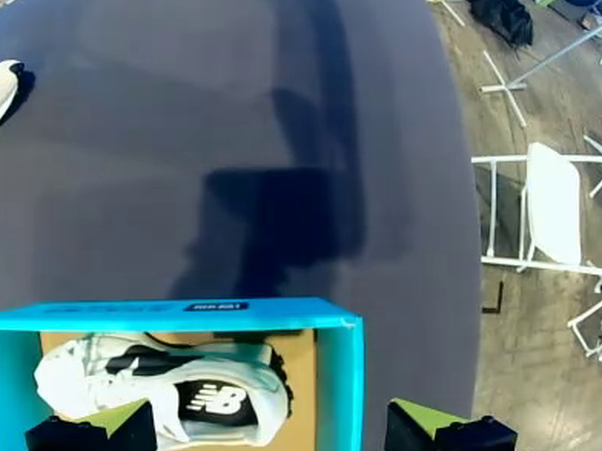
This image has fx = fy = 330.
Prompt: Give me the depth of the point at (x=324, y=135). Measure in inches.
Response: 15.4 inches from the camera.

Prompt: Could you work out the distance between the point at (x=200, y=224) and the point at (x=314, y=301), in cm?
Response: The distance is about 15.3 centimeters.

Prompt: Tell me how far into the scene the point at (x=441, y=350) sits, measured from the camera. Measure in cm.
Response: Estimated at 37.8 centimeters.

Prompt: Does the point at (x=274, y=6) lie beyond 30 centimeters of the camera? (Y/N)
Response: Y

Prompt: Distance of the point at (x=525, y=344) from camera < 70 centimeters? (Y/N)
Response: N

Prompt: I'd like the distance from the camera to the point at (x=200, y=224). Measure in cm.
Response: It's about 35.3 centimeters away.

